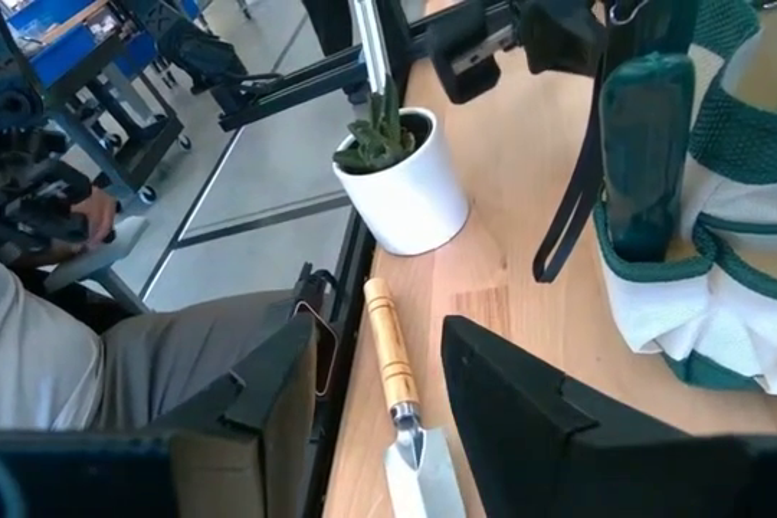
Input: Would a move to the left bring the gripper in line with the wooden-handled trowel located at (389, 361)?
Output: No
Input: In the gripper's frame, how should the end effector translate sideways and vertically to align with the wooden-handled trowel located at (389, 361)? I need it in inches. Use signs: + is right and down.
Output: [0.6, 3.5]
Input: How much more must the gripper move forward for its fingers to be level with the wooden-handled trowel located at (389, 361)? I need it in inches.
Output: 4.9
